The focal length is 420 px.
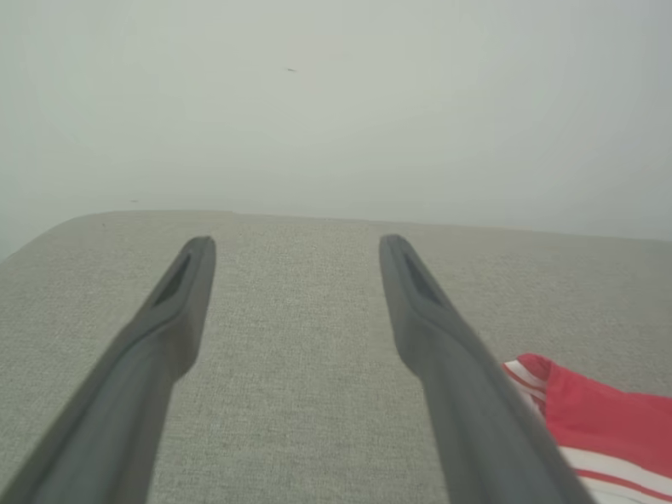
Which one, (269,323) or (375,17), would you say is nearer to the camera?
(269,323)

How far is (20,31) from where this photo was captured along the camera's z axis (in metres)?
0.558

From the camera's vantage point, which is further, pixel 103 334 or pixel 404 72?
pixel 404 72

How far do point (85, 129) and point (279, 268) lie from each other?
468mm

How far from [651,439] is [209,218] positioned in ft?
1.469

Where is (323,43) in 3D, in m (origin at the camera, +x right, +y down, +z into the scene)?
(-0.018, -0.297, 0.575)

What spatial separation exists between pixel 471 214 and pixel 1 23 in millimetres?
782

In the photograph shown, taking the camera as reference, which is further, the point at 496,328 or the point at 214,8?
the point at 214,8

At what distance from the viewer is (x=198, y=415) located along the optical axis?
258 mm

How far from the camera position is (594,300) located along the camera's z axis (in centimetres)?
38.7

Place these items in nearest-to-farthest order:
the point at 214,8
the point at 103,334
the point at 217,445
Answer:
the point at 217,445 < the point at 103,334 < the point at 214,8

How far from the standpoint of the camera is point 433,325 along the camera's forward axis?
79mm

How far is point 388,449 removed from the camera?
0.249 metres

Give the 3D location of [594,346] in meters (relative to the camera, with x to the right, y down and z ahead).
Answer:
(0.196, 0.072, 0.330)

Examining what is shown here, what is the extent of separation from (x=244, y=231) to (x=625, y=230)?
25.16 inches

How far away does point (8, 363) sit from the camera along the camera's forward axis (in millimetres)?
283

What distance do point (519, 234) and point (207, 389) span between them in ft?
1.325

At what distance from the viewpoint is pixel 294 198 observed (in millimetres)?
688

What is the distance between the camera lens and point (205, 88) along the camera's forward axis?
1.981ft

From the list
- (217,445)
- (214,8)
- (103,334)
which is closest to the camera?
(217,445)

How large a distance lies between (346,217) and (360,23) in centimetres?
29.6

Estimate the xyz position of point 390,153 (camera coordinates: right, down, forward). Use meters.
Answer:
(0.085, -0.155, 0.651)

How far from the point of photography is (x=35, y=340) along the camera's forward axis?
0.303 metres
